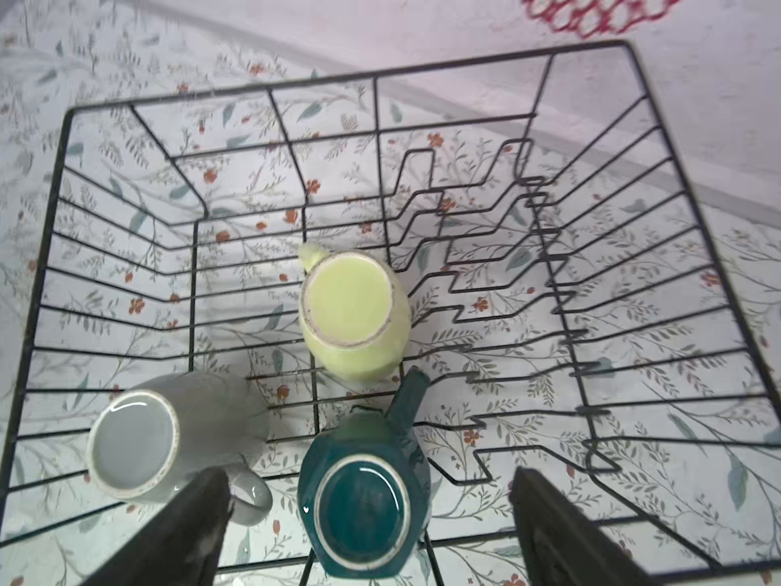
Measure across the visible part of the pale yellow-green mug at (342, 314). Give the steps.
Physical size ≈ 6.7 cm
Edge pixels: (299, 314), (410, 314)
Size in the image = 410 − 299 = 111 px
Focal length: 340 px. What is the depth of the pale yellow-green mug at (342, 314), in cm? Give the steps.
Distance = focal length × physical size ÷ size in the image = 340 × 6.7 ÷ 111 = 20.5 cm
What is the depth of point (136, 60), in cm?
43.0
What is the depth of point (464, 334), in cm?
32.2
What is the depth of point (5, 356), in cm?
33.4
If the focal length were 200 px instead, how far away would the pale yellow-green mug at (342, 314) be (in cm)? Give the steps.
Distance = focal length × physical size ÷ size in the image = 200 × 6.7 ÷ 111 = 12.1 cm
